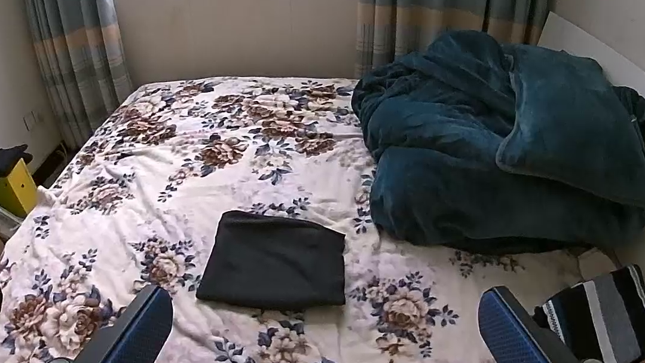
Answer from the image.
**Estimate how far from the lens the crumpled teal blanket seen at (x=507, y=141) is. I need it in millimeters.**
727 millimeters

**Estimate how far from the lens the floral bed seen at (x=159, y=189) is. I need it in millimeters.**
980 millimeters

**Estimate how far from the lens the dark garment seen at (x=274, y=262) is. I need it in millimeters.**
789 millimeters

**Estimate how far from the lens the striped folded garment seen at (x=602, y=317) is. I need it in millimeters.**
554 millimeters

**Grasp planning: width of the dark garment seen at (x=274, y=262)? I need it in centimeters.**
30.6 centimeters

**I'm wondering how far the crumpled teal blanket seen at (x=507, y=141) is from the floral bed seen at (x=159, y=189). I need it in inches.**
36.0 inches

